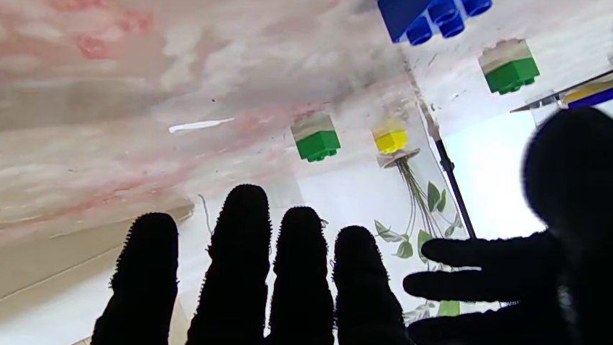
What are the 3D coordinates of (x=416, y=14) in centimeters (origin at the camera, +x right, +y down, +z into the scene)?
(3.9, -5.6, 14.2)

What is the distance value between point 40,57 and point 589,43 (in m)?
0.441

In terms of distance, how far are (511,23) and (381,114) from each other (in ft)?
0.511

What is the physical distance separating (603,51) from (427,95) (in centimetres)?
23.9

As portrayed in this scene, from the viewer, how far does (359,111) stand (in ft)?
1.160

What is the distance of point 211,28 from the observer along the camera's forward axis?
0.463ft

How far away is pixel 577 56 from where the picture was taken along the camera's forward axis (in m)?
0.423

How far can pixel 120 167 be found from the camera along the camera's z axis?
0.275m

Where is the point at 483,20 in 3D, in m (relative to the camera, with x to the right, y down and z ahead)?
(0.100, -0.086, 0.226)

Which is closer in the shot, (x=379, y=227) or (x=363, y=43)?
(x=363, y=43)

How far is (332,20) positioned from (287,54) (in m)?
0.029

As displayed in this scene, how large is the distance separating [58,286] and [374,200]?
629 mm

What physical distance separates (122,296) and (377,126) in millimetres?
377

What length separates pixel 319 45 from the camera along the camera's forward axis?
18.6 centimetres

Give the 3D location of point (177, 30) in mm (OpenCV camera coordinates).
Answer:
(-44, -49, 136)

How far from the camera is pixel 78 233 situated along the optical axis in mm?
482

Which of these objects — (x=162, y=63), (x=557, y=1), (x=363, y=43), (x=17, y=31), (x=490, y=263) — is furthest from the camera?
(x=490, y=263)

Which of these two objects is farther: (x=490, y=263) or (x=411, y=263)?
(x=411, y=263)

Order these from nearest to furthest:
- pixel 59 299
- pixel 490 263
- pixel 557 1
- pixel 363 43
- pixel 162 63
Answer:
pixel 162 63 < pixel 363 43 < pixel 557 1 < pixel 490 263 < pixel 59 299

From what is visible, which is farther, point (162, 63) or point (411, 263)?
point (411, 263)

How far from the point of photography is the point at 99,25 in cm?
11.9

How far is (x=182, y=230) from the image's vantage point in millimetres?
594

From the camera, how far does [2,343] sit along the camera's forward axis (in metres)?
0.393
